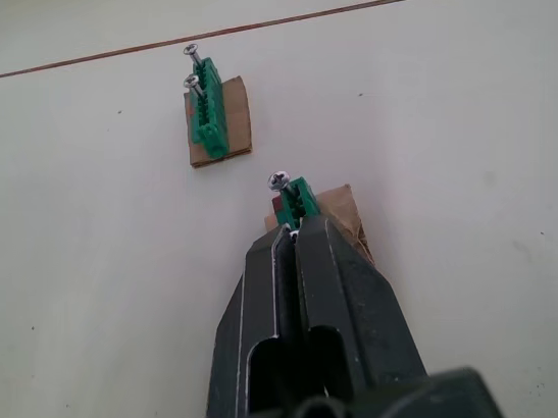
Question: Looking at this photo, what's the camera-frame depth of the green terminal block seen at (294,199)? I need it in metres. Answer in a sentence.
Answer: The distance from the camera to the green terminal block seen at (294,199) is 0.108m.

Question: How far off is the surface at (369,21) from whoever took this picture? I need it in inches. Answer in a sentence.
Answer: In this image, the depth of the surface at (369,21) is roughly 7.0in.

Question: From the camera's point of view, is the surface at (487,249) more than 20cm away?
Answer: no

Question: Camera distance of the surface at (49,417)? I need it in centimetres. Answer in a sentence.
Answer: In this image, the depth of the surface at (49,417) is roughly 9.8cm.

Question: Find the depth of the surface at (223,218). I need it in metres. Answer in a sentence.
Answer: Along the camera's viewing axis, the surface at (223,218) is 0.127m out.

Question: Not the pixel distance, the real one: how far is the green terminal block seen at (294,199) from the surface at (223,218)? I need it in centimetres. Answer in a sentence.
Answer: In the real scene, the green terminal block seen at (294,199) and the surface at (223,218) are separated by 3.0cm, point to point.

